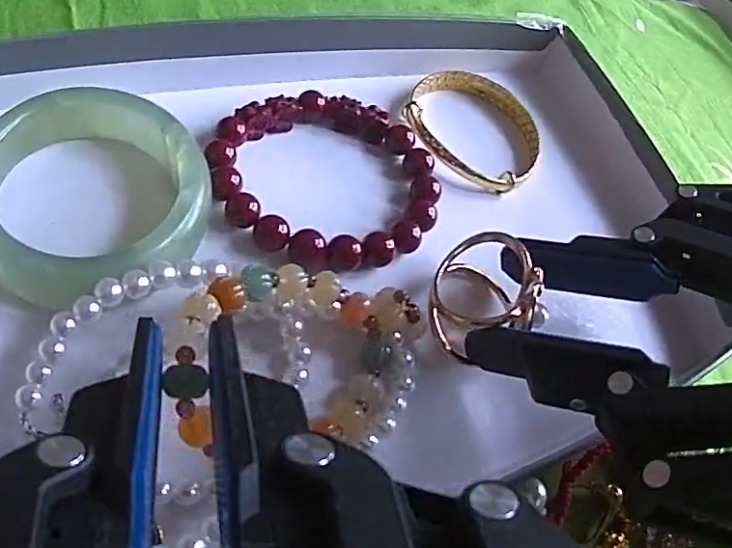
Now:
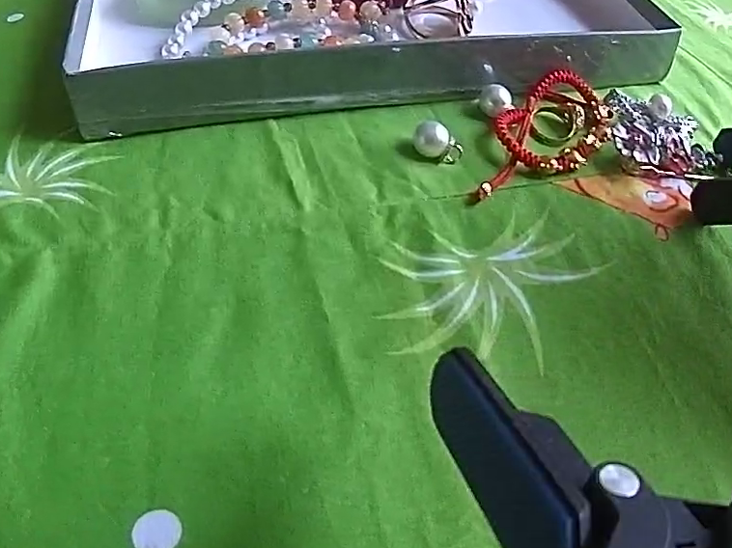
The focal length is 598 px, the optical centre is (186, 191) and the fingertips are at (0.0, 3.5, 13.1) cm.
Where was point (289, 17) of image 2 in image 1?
[243, 311]
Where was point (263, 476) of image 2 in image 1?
out of view
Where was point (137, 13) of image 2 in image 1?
out of view
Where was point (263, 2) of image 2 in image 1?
[195, 300]
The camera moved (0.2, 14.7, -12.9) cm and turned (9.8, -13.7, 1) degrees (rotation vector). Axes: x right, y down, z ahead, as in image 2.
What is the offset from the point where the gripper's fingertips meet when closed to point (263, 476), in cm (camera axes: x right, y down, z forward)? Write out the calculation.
In image 1: out of view, so can't triangulate
Depth by eye ≈ 13.7 cm
Right of the camera ≈ 1.9 cm
Down from the camera ≈ 7.1 cm
Offset = (right, down, depth) - fingertips = (1.9, 7.1, 13.7) - (0.0, 3.5, 13.1) = (1.9, 3.6, 0.6) cm
Is that point where the fingertips would close? no
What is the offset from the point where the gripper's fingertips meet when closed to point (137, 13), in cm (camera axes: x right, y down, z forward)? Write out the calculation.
In image 1: out of view, so can't triangulate
Depth by eye ≈ 31.1 cm
Right of the camera ≈ -2.6 cm
Down from the camera ≈ -9.6 cm
Offset = (right, down, depth) - fingertips = (-2.6, -9.6, 31.1) - (0.0, 3.5, 13.1) = (-2.6, -13.1, 18.0) cm
Is that point where the fingertips would close? no
